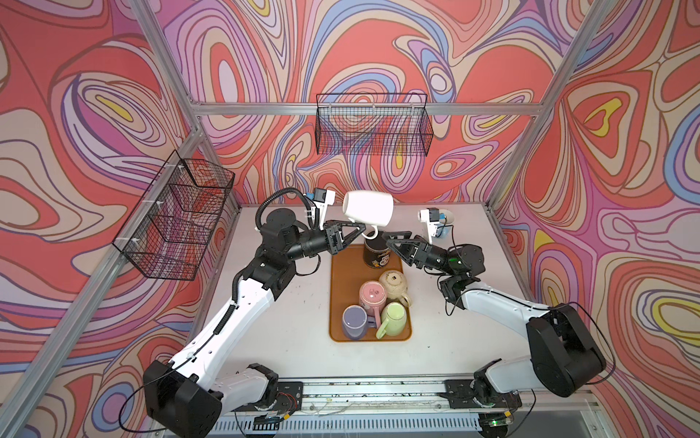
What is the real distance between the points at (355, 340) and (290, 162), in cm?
72.8
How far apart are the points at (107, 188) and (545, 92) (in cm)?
128.1
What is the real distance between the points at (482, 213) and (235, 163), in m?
1.093
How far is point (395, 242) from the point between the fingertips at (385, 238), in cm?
4.5
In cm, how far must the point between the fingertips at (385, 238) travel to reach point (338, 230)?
13.7
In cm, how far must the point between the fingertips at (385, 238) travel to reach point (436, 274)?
16.4
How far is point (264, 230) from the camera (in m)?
0.505
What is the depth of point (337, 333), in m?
0.856
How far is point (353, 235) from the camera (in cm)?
61.9
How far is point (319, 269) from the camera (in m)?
0.621
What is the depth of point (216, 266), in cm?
107.7
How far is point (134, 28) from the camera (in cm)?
71.2
